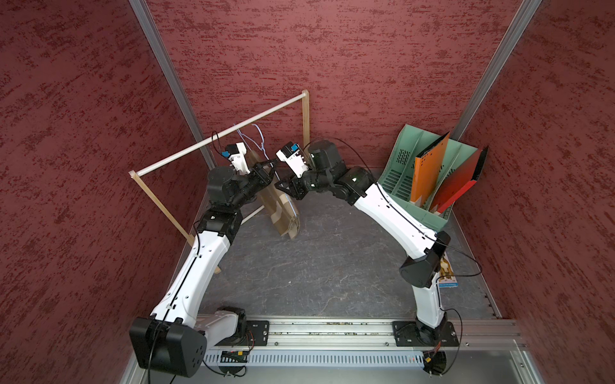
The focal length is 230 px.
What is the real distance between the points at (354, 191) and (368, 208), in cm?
5.2
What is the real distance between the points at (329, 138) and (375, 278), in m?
0.651
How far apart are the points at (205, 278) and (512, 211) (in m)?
0.966
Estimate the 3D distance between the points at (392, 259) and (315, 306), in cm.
35.4
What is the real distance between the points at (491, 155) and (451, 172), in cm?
19.2
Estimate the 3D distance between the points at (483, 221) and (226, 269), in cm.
103.2
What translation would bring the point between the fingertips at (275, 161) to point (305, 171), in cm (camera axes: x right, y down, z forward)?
9.0, 3.6, -5.7
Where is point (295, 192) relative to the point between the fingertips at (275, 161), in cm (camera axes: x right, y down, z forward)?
6.6, 9.4, -8.4
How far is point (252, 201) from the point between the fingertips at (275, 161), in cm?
14.2
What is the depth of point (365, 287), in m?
0.853
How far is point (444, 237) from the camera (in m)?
0.495
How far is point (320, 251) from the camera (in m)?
0.946
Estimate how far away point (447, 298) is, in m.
0.834
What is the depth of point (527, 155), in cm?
74.0
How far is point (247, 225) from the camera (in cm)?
101.1
